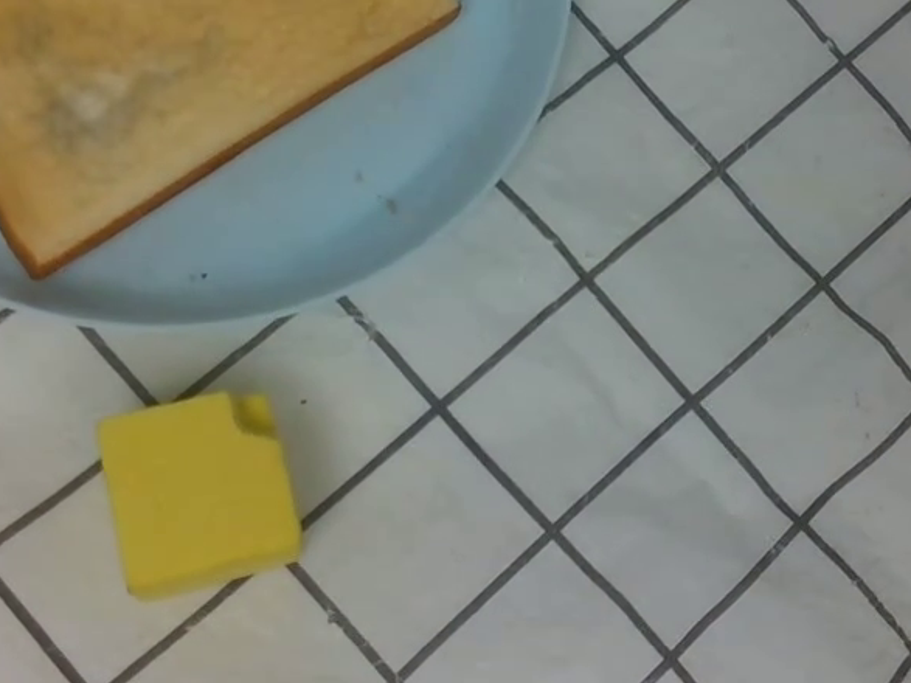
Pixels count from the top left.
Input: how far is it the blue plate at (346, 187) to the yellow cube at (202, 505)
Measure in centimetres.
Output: Roughly 9.0 cm
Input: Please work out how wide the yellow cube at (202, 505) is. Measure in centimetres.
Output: Roughly 3.5 cm
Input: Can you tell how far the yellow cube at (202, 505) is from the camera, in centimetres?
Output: Roughly 28.5 cm
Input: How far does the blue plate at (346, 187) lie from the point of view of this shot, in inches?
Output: Roughly 13.4 in
